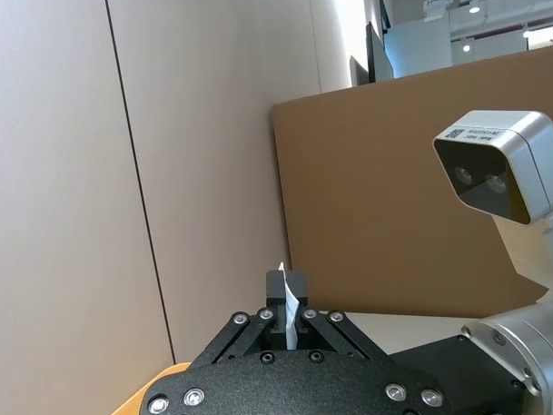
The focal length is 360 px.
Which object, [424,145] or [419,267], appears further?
[419,267]

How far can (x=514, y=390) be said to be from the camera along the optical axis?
6.55 inches

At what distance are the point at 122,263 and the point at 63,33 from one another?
268 millimetres

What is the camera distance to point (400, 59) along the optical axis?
4.301 metres

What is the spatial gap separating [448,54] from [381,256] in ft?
14.112

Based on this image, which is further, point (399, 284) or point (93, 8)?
point (399, 284)

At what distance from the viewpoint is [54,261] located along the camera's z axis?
0.360m

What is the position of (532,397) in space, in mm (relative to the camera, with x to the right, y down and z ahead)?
(120, 89, 166)

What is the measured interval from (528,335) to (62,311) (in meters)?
0.397

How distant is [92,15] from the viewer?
1.360 feet

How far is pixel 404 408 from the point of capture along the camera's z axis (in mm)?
102

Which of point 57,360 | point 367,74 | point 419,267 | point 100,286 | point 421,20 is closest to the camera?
point 57,360

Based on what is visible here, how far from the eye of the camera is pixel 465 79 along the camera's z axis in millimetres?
647

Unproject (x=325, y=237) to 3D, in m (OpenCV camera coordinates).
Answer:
(0.113, 0.069, 0.828)

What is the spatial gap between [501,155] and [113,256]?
41.5cm

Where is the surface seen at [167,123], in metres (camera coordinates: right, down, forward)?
(-0.162, -0.124, 0.530)

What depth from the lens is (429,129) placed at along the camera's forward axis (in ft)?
2.265

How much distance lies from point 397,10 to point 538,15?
5.169ft

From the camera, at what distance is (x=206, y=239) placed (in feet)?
1.984

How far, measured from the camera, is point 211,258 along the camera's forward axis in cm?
61.3

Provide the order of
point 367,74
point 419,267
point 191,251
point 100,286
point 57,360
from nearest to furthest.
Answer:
1. point 57,360
2. point 100,286
3. point 191,251
4. point 419,267
5. point 367,74

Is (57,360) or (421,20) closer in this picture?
(57,360)

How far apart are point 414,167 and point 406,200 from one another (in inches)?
2.69
